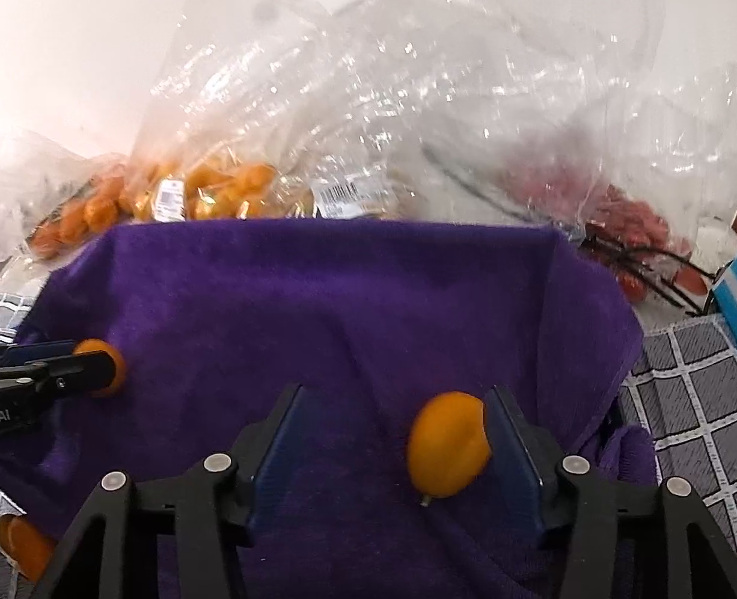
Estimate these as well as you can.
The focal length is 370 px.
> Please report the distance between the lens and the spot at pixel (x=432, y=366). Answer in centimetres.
around 18 centimetres
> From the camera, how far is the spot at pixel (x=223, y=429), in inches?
around 6 inches
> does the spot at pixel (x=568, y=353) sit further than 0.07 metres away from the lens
yes
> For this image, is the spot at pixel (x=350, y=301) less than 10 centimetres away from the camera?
no
